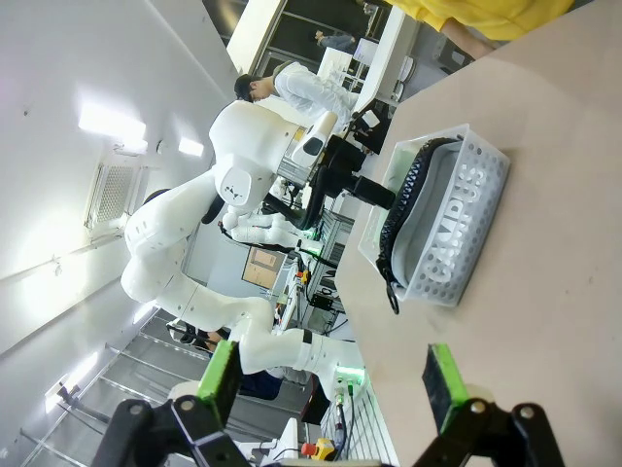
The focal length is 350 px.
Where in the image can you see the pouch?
[427,207]

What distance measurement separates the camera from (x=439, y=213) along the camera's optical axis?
14.26 inches

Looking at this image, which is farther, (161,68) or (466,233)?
(161,68)

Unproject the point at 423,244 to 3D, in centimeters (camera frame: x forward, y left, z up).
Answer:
(39.5, -12.9, -0.5)

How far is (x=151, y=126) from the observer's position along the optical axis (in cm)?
292.2

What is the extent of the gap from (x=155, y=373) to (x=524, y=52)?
4.074 metres

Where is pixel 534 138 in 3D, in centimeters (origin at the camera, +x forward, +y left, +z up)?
(33.0, -25.0, 11.4)

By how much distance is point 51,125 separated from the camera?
161.0cm

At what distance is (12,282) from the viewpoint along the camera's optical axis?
5.279 ft

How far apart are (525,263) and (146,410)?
333 mm

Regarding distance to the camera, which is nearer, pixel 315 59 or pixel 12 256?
pixel 12 256

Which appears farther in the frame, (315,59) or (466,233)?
(315,59)

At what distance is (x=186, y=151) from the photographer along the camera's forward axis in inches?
157.69

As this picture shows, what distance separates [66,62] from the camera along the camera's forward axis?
59.25 inches

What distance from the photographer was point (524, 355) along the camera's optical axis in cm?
25.6

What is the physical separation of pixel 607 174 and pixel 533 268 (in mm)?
114

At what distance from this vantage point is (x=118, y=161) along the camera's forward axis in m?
2.547

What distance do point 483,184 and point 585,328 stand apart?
8.20 inches
